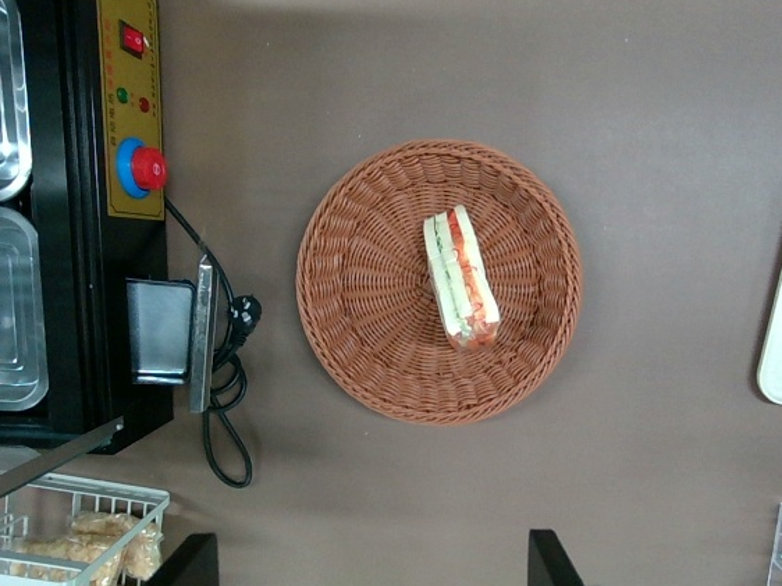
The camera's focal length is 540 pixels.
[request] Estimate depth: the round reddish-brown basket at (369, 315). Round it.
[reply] 59 centimeters
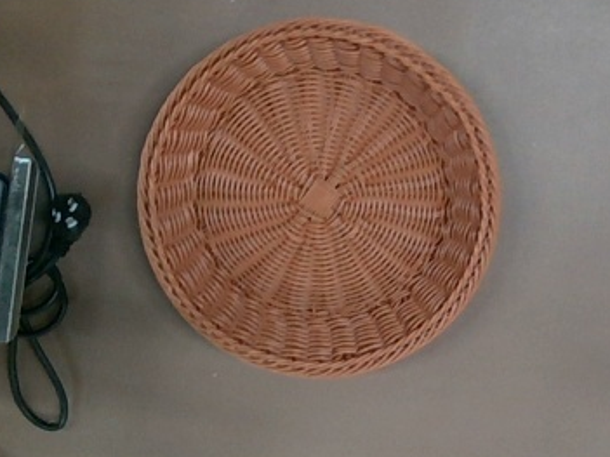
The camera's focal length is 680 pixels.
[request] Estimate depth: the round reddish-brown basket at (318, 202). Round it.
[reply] 58 centimeters
